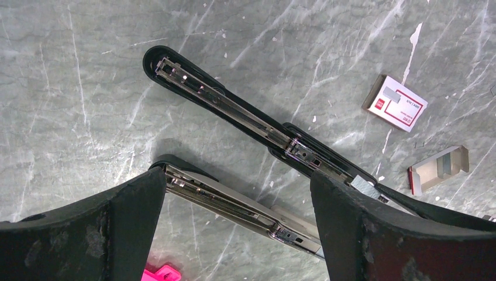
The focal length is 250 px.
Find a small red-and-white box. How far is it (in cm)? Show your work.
Position in the image: (393, 102)
Endpoints: (386, 120), (405, 86)
Size in pixels = √((405 - 386)² + (120 - 86)²) = 39 px
Physical size ≈ 3.9 cm
Distance from the camera = focal length · physical size / size in pixels = 250 · 3.9 / 39 = 25.0 cm
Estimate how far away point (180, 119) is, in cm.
22.9
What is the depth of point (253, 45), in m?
0.223
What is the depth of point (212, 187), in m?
0.232
